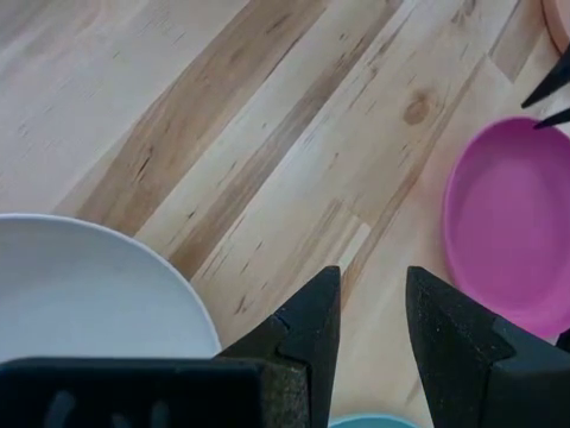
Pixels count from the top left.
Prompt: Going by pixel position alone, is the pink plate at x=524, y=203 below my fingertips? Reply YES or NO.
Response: NO

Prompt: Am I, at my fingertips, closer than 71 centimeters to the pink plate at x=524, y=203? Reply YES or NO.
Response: YES

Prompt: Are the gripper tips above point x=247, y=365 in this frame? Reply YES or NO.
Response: YES

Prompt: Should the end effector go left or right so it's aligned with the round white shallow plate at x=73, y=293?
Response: left

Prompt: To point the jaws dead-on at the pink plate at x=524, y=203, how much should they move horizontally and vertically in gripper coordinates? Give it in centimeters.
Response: right 16.3 / down 5.8

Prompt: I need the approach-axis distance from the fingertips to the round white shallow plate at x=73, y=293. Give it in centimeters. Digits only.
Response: 10.0

